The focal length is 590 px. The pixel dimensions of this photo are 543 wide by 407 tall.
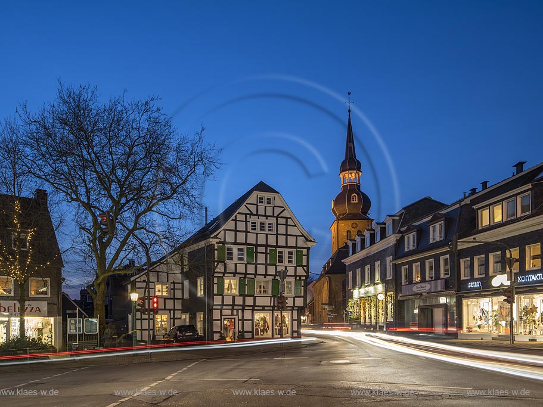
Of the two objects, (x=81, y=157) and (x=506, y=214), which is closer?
(x=81, y=157)

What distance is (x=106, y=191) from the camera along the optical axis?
33638 mm

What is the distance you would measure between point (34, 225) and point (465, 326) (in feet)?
103

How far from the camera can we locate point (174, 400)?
1317 centimetres

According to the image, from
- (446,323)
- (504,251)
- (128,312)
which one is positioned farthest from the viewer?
(128,312)

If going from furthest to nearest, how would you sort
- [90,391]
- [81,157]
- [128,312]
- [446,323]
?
[128,312] > [446,323] > [81,157] > [90,391]

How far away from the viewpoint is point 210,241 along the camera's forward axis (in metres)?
53.0

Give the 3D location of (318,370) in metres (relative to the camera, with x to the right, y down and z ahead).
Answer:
(1.54, 5.50, 19.28)

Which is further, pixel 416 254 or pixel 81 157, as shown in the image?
pixel 416 254

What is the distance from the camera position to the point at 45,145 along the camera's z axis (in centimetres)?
3188

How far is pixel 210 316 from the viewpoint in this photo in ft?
171

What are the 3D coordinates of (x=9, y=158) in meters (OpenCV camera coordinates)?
(-14.45, -2.46, 32.22)

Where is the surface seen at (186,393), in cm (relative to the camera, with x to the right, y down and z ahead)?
(-209, 467, 1440)

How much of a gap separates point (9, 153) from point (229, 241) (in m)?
24.6

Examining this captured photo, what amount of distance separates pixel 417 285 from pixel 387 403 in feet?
136

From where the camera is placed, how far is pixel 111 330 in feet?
119

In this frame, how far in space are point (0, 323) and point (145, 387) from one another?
2776 centimetres

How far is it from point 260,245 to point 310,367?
3386 cm

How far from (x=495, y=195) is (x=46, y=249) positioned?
31650 millimetres

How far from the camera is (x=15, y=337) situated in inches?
1304

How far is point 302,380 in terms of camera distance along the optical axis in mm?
16555

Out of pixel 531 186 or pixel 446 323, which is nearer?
pixel 531 186

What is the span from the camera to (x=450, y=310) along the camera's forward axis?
47094 mm
